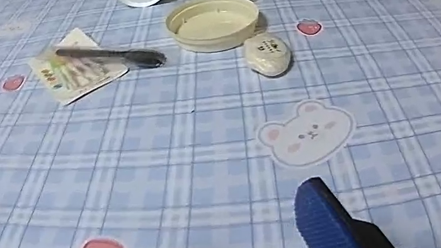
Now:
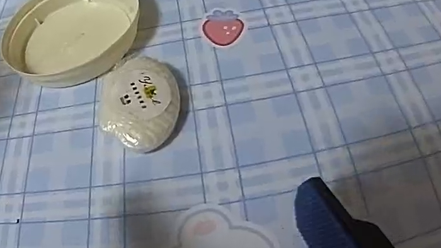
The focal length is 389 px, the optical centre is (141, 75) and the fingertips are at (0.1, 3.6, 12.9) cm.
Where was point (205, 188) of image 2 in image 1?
[308, 93]
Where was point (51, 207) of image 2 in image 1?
[215, 103]
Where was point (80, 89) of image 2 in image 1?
[224, 53]
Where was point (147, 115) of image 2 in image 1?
[274, 55]
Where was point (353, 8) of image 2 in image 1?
[386, 20]
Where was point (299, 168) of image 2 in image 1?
[359, 85]
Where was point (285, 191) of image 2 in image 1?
[353, 94]
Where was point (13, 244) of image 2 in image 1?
[191, 122]
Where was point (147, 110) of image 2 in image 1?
[274, 53]
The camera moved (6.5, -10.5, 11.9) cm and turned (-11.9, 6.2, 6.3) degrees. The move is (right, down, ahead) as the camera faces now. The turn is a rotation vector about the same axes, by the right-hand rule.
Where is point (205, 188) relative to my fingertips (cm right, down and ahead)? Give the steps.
Match in image 1: (308, 93)
Lens distortion: large, but it mostly cancels out here
Without the rotation = (308, 93) rotated by (11.9, -6.2, -6.3) degrees = (259, -3)
Disparity in y = -3 - 188 = -191 px
Pixels from centre = -3 - 75 = -78 px
Depth = (focal length × move down - pixels from centre × move ahead) / disparity = (389 × (-10.5) - (-78) × 11.9) / (-191) = (-4084.5 - (-928.2)) / (-191) = -3156.3 / (-191) = 16.5 cm
Right of the camera ≈ 2.8 cm
Down from the camera ≈ 5.0 cm
From the fingertips = (right, down, depth) - fingertips = (2.8, 5.0, 16.5) - (0.1, 3.6, 12.9) = (2.7, 1.4, 3.6) cm
Between the fingers? no
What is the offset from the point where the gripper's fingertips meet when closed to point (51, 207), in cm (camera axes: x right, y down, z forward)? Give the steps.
Match in image 1: (215, 103)
Lens distortion: large, but it mostly cancels out here
Without the rotation = (215, 103) rotated by (11.9, -6.2, -6.3) degrees = (171, 16)
Disparity in y = 16 - 207 = -191 px
Pixels from centre = 16 - 75 = -59 px
Depth = (focal length × move down - pixels from centre × move ahead) / disparity = (389 × (-10.5) - (-59) × 11.9) / (-191) = (-4084.5 - (-702.1)) / (-191) = -3382.4 / (-191) = 17.7 cm
Right of the camera ≈ -4.3 cm
Down from the camera ≈ 6.3 cm
From the fingertips = (right, down, depth) - fingertips = (-4.3, 6.3, 17.7) - (0.1, 3.6, 12.9) = (-4.4, 2.7, 4.8) cm
Between the fingers? no
